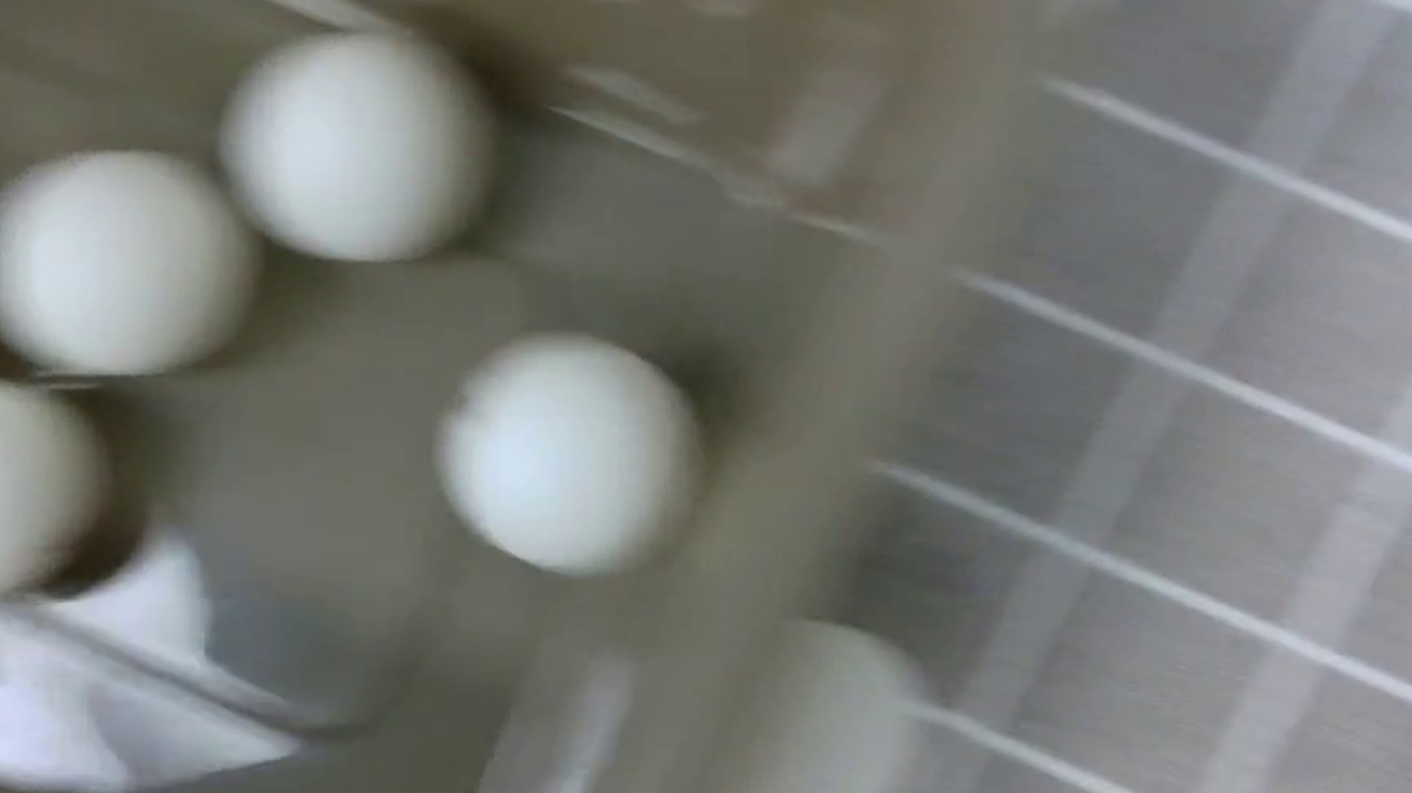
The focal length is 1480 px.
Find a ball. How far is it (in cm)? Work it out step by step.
Position in the image: (359, 120)
Edge pixels: (359, 33), (359, 259)
Apparent size = 259 - 33 = 226 px
Actual size ≈ 3.9 cm
Depth = focal length · actual size / apparent size = 1480 · 3.9 / 226 = 25.5 cm
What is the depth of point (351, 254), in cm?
26.7
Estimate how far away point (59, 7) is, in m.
0.298
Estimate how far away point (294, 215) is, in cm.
26.3
